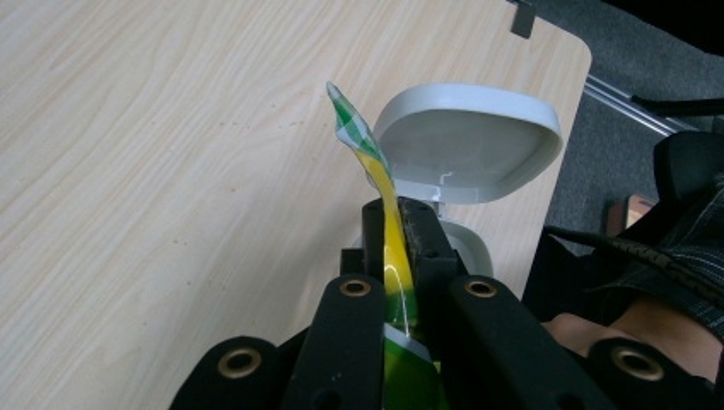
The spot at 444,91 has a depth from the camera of 5.1 in.
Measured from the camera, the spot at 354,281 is 3.0 in away.
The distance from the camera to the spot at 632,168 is 45.2 in.
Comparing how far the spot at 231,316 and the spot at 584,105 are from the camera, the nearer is the spot at 231,316.
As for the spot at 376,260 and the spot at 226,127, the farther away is the spot at 226,127.
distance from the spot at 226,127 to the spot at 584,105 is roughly 49.3 in
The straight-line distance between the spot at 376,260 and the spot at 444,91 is 2.8 in.
